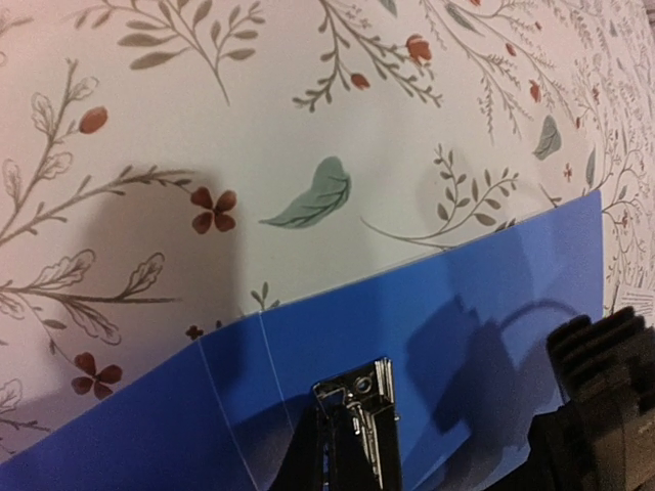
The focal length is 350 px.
distance pixel (x=178, y=445) and pixel (x=424, y=308)
Give it in centimetres. -> 9.0 cm
Can you tell how far pixel (x=80, y=457) is from the camera in centimetres? -> 6.9 cm
In the actual world, pixel (x=510, y=24) is how far from pixel (x=247, y=161) in centimetres? -> 14.6 cm
What is the distance between the camera and pixel (x=510, y=24) in centimetres? -> 13.1 cm
